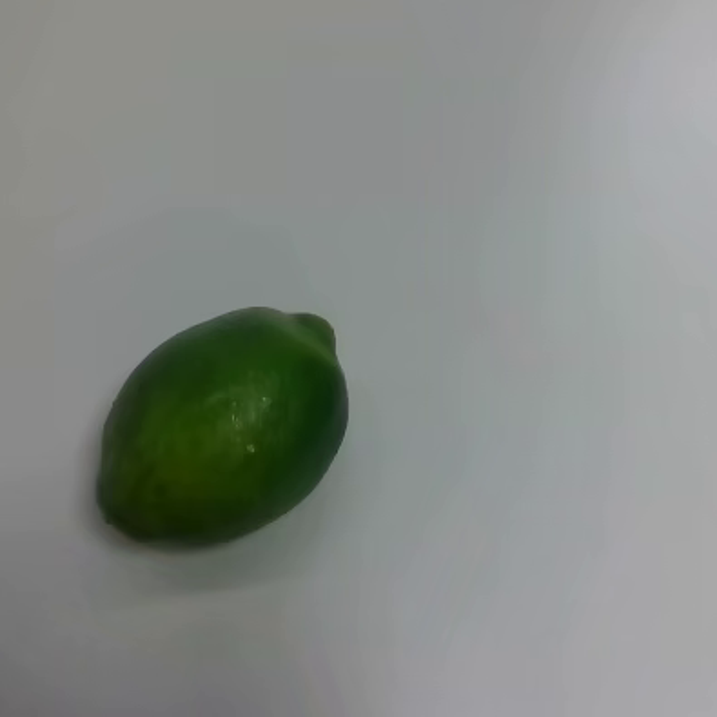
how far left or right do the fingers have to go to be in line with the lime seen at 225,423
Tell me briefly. Close to 51 millimetres to the left.
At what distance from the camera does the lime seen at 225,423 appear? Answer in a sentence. I'd estimate 335 millimetres.
